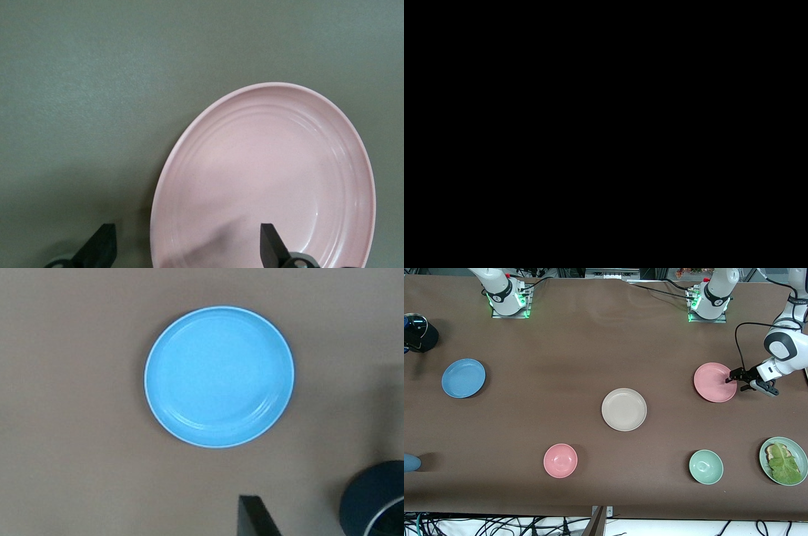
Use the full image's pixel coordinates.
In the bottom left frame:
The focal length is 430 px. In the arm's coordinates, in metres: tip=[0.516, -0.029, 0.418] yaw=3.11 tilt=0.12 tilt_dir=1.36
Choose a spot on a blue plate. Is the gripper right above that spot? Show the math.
Blue plate: at (220, 376)
Going straight down, the gripper lands at: (138, 321)
Error right in the picture ≈ 0.109 m
Error up in the picture ≈ -0.077 m
Picture right, in the arm's axes = (cos(yaw), sin(yaw)) = (cos(3.11), sin(3.11)) = (-1.000, 0.032)
Picture up, in the arm's axes = (-sin(yaw), cos(yaw)) = (-0.032, -1.000)
Move = error right * picture right + error up * picture up = 0.109 * (-1.000, 0.032) + (-0.077) * (-0.032, -1.000) = (-0.107, 0.080) m
Target = tip + move = (0.516, -0.029) + (-0.107, 0.080) = (0.409, 0.051) m
Length of the move = sqrt((-0.107)^2 + 0.080^2) = 0.134 m
Lined up (within 0.02 m)? 0.134 >= 0.02, so no
